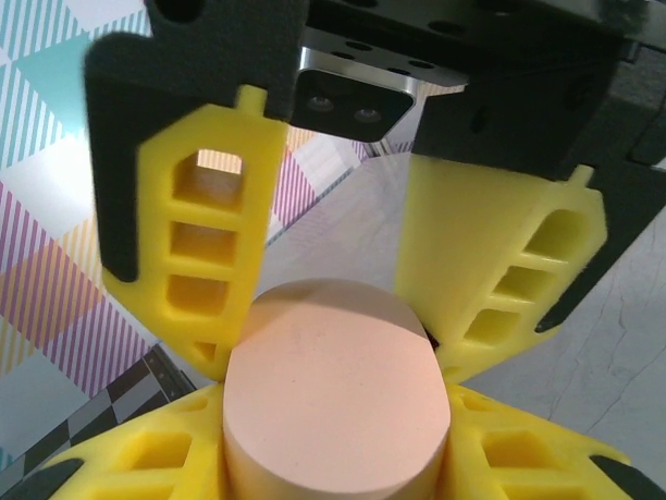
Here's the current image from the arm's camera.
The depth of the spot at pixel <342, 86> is 145 millimeters.
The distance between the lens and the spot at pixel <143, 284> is 69 millimeters.
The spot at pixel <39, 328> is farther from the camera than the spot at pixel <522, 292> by 392 millimeters.
